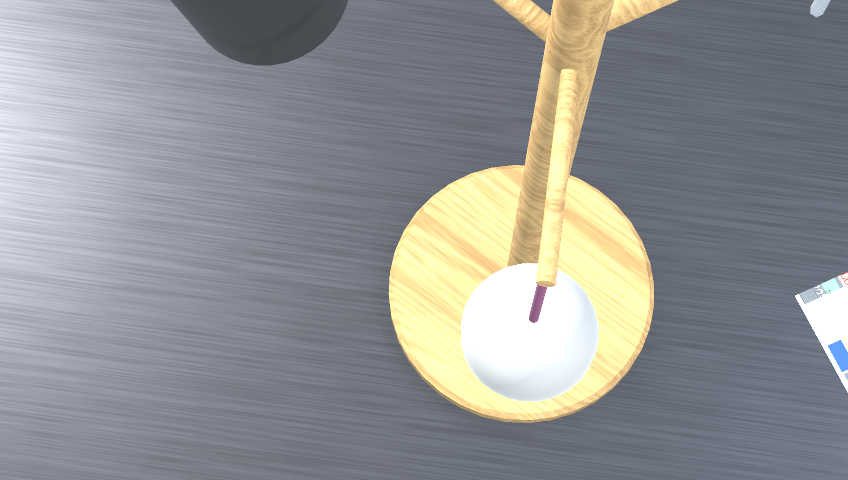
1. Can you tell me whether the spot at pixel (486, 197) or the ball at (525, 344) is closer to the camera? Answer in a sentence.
Between the ball at (525, 344) and the spot at pixel (486, 197), the nearer to the camera turns out to be the ball at (525, 344).
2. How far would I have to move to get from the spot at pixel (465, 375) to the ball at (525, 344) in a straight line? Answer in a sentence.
Taking depth into account, the spot at pixel (465, 375) and the ball at (525, 344) are 23.8 cm apart.
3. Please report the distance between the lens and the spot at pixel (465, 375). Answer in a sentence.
Relative to the camera, the spot at pixel (465, 375) sits at a depth of 81.9 cm.
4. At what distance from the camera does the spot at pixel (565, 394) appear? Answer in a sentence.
The z-distance from the camera to the spot at pixel (565, 394) is 81.5 cm.
